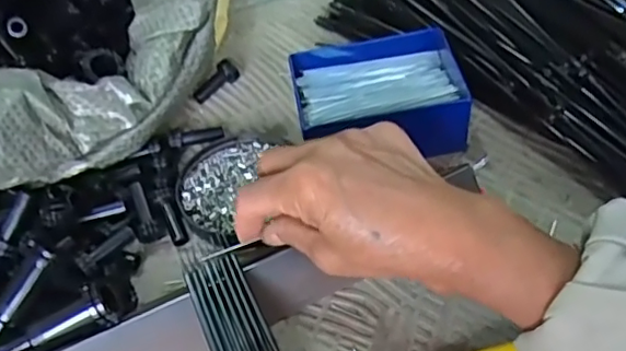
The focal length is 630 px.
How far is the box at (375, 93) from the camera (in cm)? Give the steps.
Endpoints: (294, 95), (471, 95)
True size ~ 12.1 cm
Size in the image = 471 - 294 = 177 px
Distance from the camera = focal length * true size / size in the image = 630 * 12.1 / 177 = 43.1 cm
